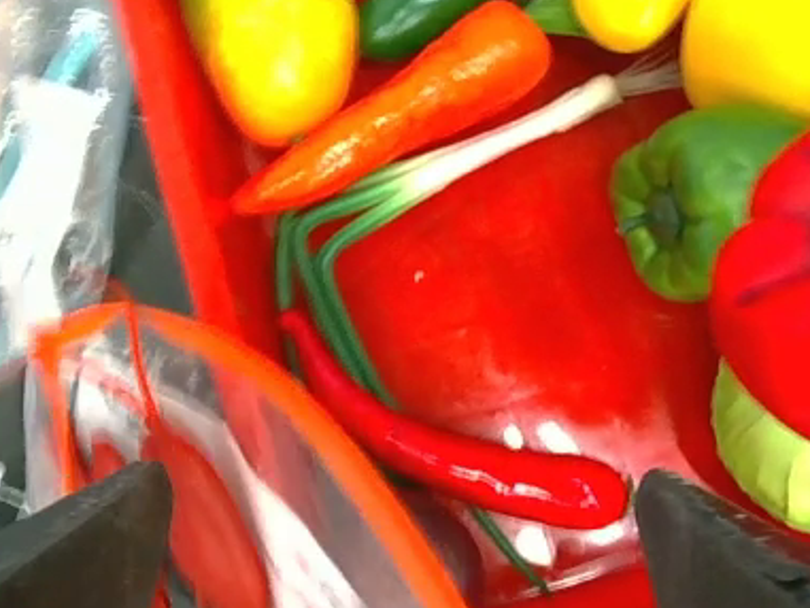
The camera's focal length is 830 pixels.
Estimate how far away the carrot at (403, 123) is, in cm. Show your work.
Real size ≈ 12.5 cm
Edges: (288, 210), (535, 25)
Apparent size = √((535 − 288)² + (210 − 25)²) = 309 px
Depth = focal length × real size ÷ apparent size = 830 × 12.5 ÷ 309 = 33.6 cm
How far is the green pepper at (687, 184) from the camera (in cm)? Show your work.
Real size ≈ 7.2 cm
Edges: (637, 270), (734, 105)
Apparent size = √((734 − 637)² + (270 − 105)²) = 191 px
Depth = focal length × real size ÷ apparent size = 830 × 7.2 ÷ 191 = 31.3 cm
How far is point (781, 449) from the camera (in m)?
0.293
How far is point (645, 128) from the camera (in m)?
0.368
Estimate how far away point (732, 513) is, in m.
0.132
